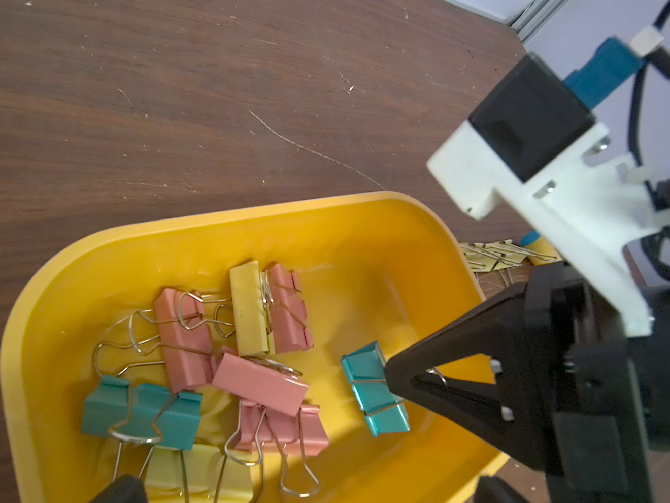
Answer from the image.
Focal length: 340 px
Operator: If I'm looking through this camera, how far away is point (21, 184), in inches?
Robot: Around 7.2 inches.
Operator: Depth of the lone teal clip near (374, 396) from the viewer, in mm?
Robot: Around 212 millimeters.
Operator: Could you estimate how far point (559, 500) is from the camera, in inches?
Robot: Around 4.9 inches.
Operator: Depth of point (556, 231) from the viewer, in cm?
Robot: Around 12.3 centimeters.
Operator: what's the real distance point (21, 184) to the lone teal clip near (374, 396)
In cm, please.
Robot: Around 23.8 centimeters.
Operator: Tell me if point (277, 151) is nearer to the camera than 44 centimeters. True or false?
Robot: True.
